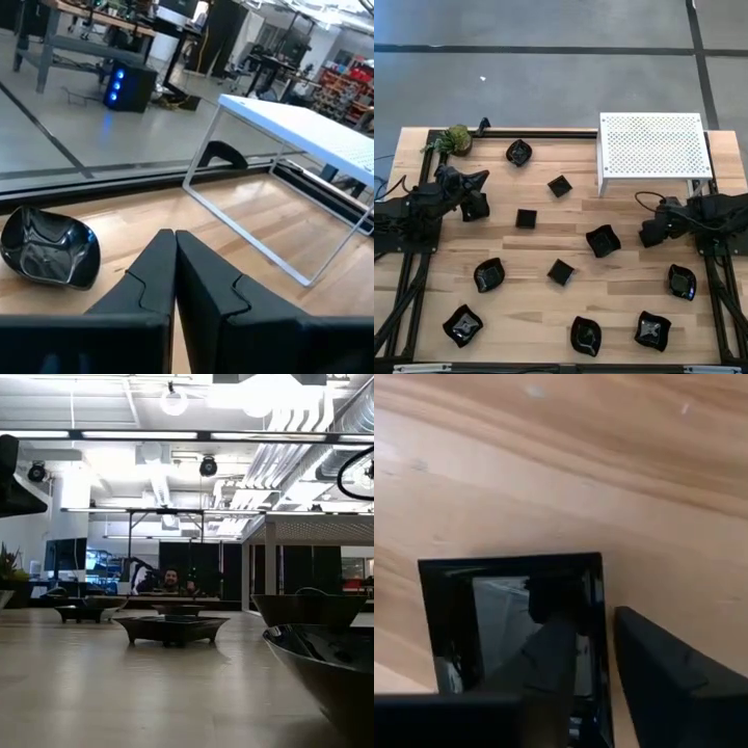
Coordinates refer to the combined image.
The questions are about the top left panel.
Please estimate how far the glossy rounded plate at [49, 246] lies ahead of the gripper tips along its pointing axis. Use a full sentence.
The glossy rounded plate at [49, 246] lies ahead of the gripper tips, along the gripper axis, by 16.7 cm.
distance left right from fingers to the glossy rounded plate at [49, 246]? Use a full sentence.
With respect to the gripper tips, the lateral displacement of the glossy rounded plate at [49, 246] is 9.8 cm to the left.
